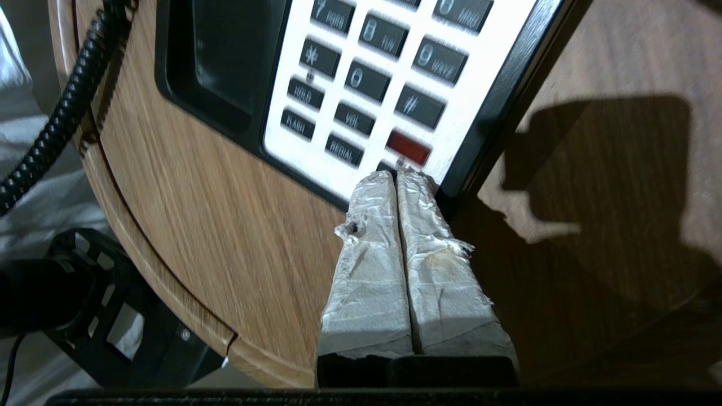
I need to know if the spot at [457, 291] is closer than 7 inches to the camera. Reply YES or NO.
YES

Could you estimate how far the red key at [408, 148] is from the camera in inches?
4.9

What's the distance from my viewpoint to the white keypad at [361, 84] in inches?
4.9

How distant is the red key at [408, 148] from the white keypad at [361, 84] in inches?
1.1

